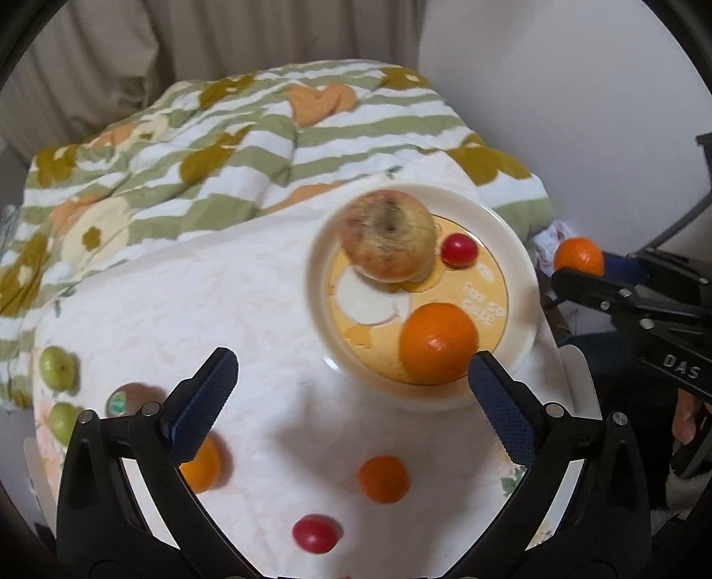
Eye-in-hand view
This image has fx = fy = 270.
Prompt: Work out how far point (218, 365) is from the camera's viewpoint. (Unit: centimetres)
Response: 9.0 centimetres

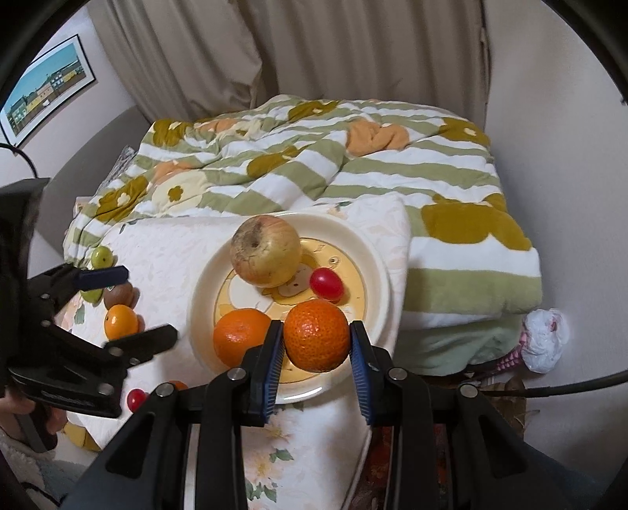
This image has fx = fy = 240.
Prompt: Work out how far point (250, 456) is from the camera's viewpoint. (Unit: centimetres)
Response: 16.6 centimetres

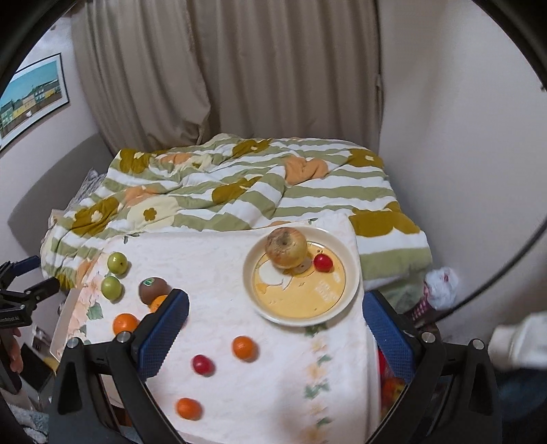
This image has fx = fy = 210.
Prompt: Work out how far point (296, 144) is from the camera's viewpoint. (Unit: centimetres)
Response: 116.8 centimetres

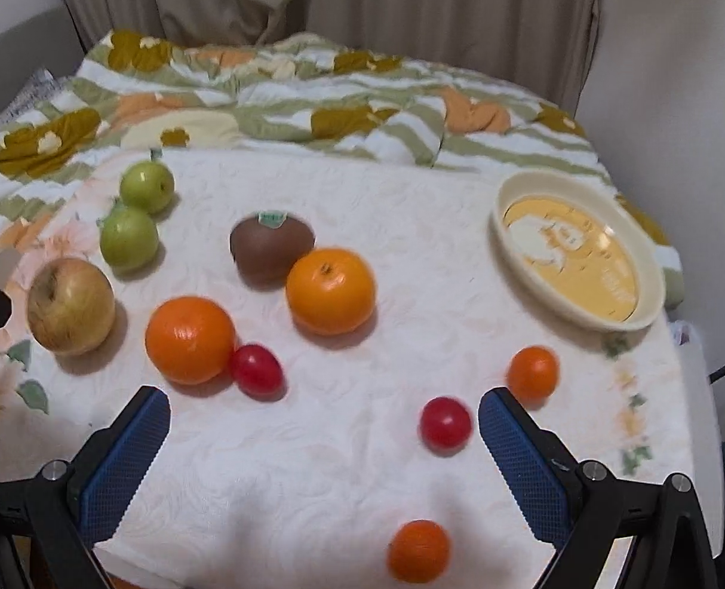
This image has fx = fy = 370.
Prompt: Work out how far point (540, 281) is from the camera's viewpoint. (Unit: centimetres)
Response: 25.1 centimetres

